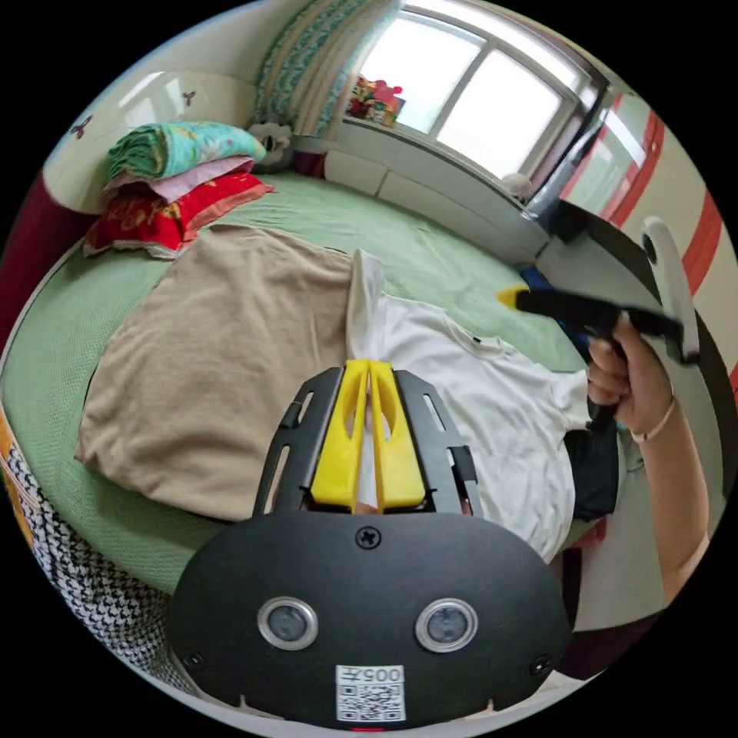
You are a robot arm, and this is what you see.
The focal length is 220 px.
Which lies at the greater depth: point x=510, y=540 or point x=247, y=310? Answer in a sentence.
=> Point x=247, y=310 is the farther one.
Which lies at the greater depth: point x=515, y=490 or point x=202, y=311? Answer in a sentence.
=> Point x=515, y=490 is the farther one.
Which lies at the greater depth: point x=482, y=350 or point x=480, y=405? Answer in a sentence.
=> Point x=482, y=350 is the farther one.
Point x=349, y=231 closer than 100 cm to the lens?
=> Yep.
What is the distance between point x=247, y=310 and point x=480, y=405, measured point to point? In cm, please. Tell me briefly.
=> Looks like 40.7 cm.
